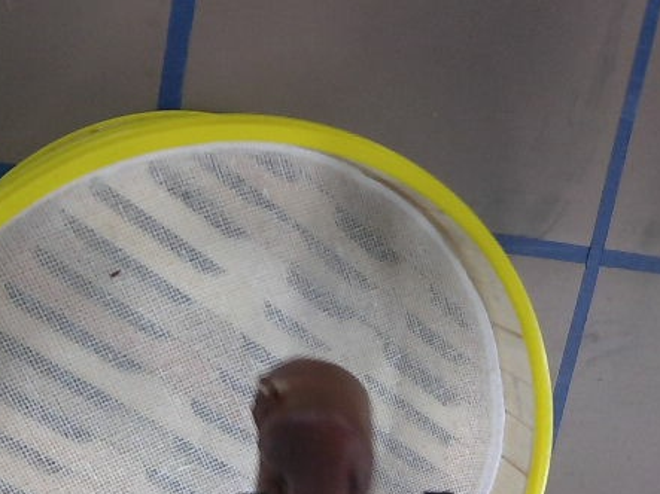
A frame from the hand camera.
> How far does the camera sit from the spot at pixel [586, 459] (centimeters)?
41.6 cm.
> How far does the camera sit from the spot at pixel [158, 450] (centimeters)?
23.1 cm.
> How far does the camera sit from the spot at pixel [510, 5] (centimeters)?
34.7 cm.
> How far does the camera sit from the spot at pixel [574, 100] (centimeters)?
36.9 cm.
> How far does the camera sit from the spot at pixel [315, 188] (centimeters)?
23.4 cm.
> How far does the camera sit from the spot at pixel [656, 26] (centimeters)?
38.0 cm.
